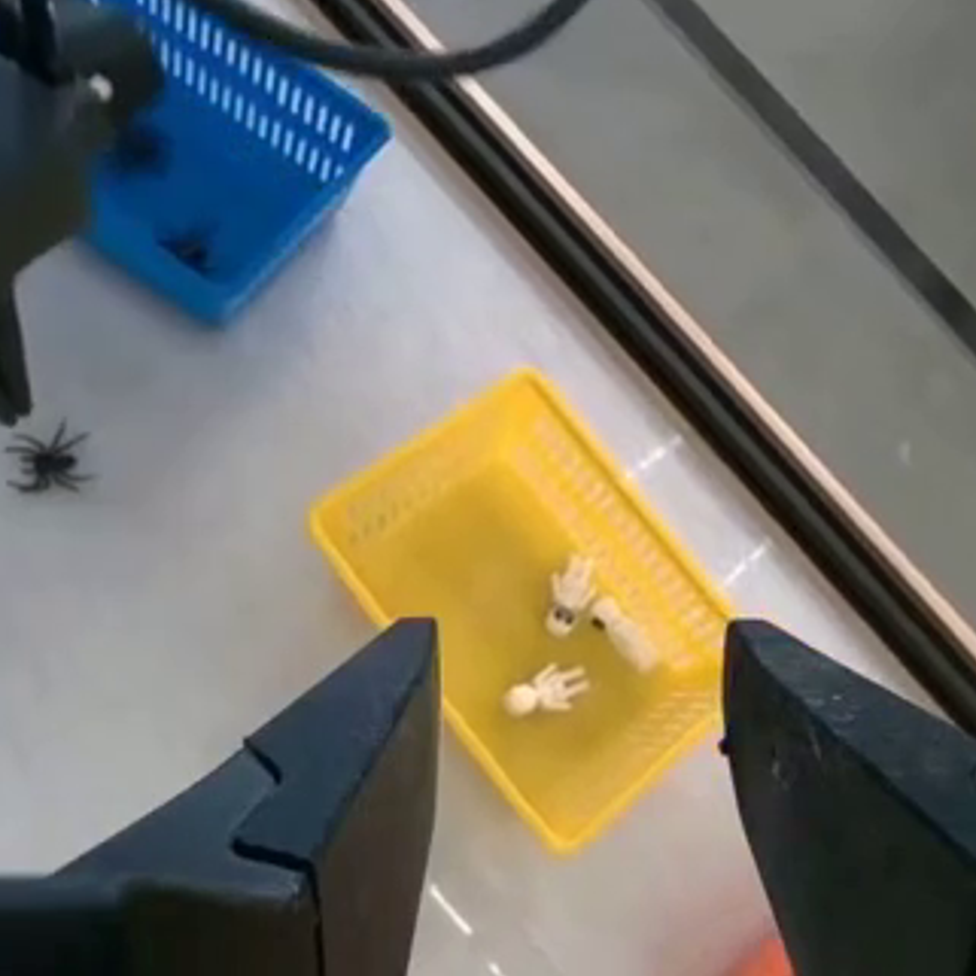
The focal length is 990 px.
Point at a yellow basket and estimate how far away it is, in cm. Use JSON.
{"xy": [524, 618], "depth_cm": 41.4}
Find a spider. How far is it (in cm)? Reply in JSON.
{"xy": [47, 460], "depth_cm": 39.2}
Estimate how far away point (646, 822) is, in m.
0.403
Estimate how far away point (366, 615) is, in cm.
40.2
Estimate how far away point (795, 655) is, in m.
0.095
